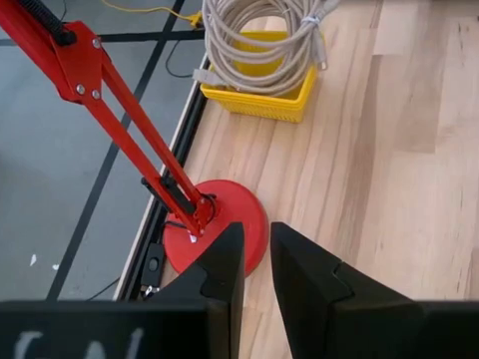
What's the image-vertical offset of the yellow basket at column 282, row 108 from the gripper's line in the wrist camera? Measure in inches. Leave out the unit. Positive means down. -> -0.1
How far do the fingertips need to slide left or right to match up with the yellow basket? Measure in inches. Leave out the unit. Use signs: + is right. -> 2.3
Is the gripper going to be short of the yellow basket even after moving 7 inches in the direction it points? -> yes
